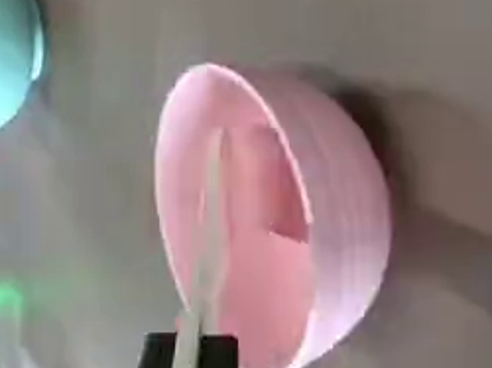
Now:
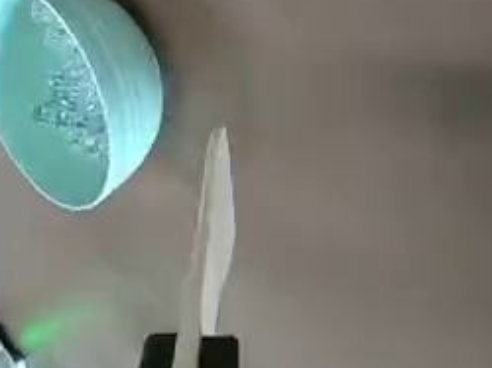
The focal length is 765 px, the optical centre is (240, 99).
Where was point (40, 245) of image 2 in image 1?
out of view
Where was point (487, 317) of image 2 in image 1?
hidden
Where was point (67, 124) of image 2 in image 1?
out of view
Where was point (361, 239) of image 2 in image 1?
[141, 237]
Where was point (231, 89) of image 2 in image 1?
[79, 64]
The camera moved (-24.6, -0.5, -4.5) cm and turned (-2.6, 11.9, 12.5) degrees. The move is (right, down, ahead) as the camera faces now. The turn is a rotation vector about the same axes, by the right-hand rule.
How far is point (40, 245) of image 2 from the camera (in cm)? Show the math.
Same point in image 1: out of view, so can't triangulate
Depth by eye: about 97.0 cm
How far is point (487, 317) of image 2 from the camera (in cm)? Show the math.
Same point in image 1: hidden, so can't triangulate
Depth by eye: about 50.1 cm
